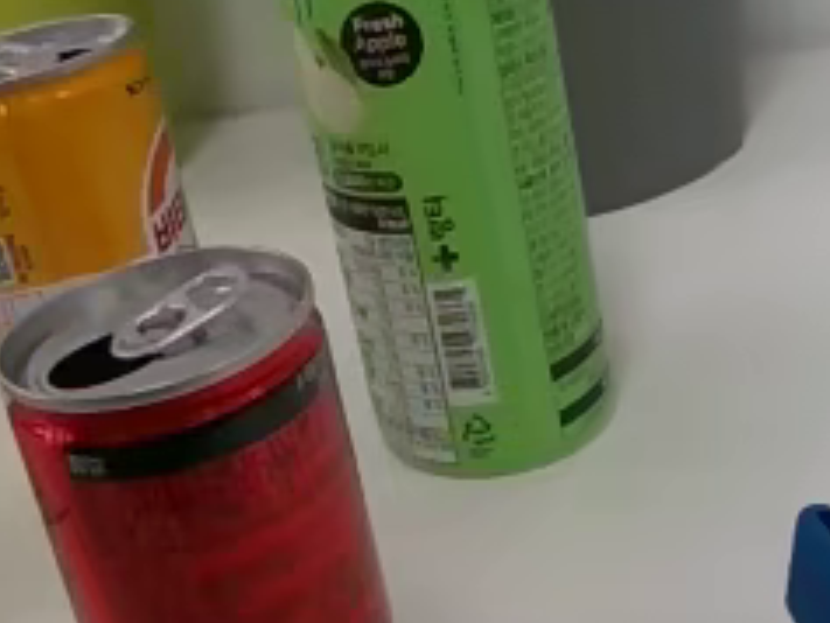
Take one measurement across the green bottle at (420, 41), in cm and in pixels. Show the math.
Real span ~ 6.0 cm
Opposite edges: (299, 64), (551, 18)
Apparent span = sqrt((551 - 299)**2 + (64 - 18)**2) = 256 px
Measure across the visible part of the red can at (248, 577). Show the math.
Real span ~ 5.0 cm
Opposite edges: (79, 620), (374, 546)
Apparent span = sqrt((374 - 79)**2 + (620 - 546)**2) = 304 px
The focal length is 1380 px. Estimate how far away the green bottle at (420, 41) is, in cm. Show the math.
Depth = focal length * real span / apparent span = 1380 * 6.0 / 256 = 32.3 cm
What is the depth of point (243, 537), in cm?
20.7
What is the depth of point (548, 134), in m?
0.325
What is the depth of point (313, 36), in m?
0.318
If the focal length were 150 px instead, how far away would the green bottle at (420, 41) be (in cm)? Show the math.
Depth = focal length * real span / apparent span = 150 * 6.0 / 256 = 3.5 cm
